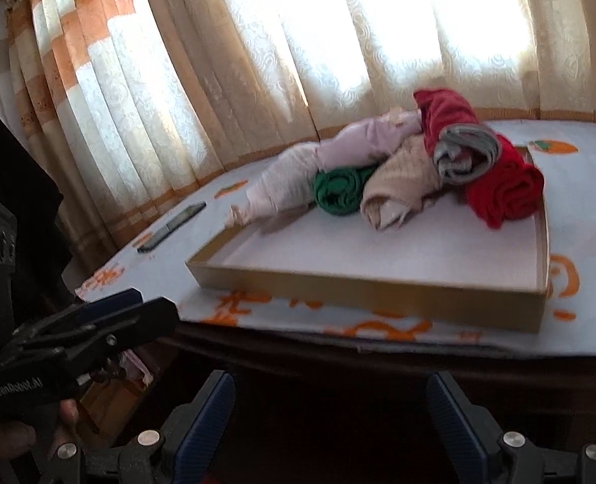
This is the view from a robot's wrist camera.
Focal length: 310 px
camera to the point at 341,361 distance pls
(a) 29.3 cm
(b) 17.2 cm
b
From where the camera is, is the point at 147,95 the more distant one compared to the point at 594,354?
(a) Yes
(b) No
a
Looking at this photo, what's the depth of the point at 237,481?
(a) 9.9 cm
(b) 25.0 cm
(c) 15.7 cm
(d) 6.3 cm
b
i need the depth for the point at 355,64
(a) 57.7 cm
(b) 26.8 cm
a
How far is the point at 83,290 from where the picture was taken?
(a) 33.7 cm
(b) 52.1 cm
b
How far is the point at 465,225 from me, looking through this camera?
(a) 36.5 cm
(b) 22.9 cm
b
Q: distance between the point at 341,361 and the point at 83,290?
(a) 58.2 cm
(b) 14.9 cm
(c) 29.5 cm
a
